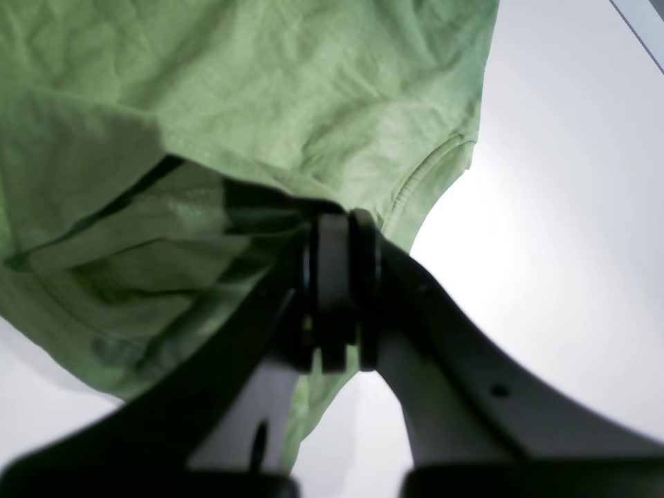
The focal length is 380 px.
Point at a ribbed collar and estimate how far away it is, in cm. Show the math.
Location: (426, 172)
Opposite edges: (410, 175), (440, 196)
Size in the image = √((440 − 410)² + (196 − 175)²) = 37 px
Physical size ≈ 2.7 cm
Distance = focal length × physical size / size in the image = 380 × 2.7 / 37 = 27.7 cm
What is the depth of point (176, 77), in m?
0.21
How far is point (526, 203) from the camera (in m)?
0.33
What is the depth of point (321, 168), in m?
0.23
